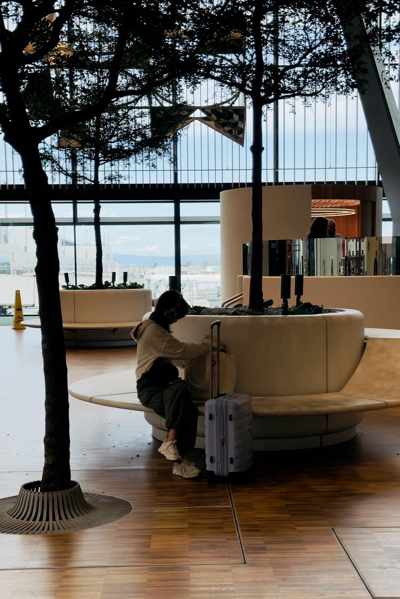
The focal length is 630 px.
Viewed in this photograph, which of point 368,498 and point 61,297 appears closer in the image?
point 368,498

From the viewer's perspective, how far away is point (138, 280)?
17465mm

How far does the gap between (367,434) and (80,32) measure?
376 cm

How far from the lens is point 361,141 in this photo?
16.9 m

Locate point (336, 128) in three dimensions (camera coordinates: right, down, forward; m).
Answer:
(3.69, -4.61, 17.04)

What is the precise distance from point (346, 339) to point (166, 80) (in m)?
2.28

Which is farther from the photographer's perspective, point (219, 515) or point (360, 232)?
point (360, 232)

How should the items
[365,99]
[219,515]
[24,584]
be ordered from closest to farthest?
[24,584] < [219,515] < [365,99]

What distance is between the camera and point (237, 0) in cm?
380

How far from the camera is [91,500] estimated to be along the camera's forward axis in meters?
3.56

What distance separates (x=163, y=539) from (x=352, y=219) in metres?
10.7

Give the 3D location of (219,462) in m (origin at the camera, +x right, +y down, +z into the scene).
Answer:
(0.12, 0.99, 3.84)

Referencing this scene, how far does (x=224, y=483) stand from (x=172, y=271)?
13.6 metres

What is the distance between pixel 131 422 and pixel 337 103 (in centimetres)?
1347

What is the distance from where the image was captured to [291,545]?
295 centimetres

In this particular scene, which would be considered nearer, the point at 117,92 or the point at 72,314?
the point at 117,92

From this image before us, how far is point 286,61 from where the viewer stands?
530 centimetres

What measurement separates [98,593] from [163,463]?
177 cm

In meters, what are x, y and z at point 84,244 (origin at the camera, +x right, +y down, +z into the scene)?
(-3.16, -1.50, 17.32)

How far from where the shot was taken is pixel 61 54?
492 cm

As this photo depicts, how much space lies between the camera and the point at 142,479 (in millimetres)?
3927

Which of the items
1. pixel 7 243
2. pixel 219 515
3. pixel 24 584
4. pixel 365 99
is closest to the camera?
pixel 24 584

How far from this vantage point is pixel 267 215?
12.5 m
